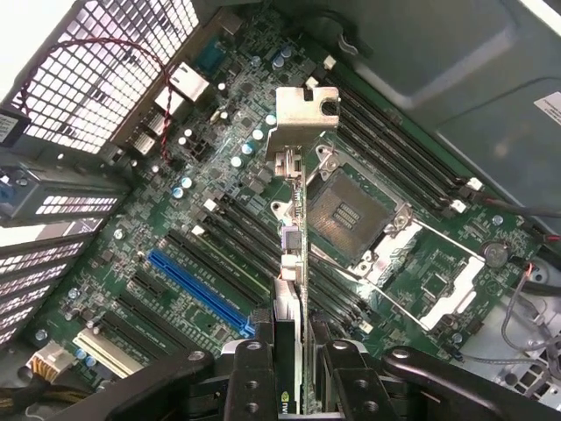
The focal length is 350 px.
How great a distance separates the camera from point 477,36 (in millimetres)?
165

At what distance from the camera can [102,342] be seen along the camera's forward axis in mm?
263

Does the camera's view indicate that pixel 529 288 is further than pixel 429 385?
Yes

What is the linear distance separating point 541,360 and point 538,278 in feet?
0.220

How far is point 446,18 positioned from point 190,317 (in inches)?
10.08

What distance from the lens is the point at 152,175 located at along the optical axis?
0.267 meters

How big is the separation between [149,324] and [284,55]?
0.229 m

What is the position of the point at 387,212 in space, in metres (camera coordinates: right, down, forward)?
(0.085, -0.002, 0.271)

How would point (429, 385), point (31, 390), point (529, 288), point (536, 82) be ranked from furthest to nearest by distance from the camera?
point (529, 288), point (31, 390), point (536, 82), point (429, 385)

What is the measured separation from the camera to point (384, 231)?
0.272 meters

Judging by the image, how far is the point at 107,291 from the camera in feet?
0.883

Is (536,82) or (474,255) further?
(474,255)

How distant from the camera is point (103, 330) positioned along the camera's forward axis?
0.267 m

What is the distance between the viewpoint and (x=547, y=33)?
0.131 meters

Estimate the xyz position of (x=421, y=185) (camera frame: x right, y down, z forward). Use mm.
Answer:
(111, -23, 270)

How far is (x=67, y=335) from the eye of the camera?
270 millimetres

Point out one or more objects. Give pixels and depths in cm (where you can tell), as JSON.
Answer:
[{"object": "CPU socket", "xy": [351, 210], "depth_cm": 27.1}, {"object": "gpu", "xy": [294, 262]}]

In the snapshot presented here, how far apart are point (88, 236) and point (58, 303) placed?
0.064 meters
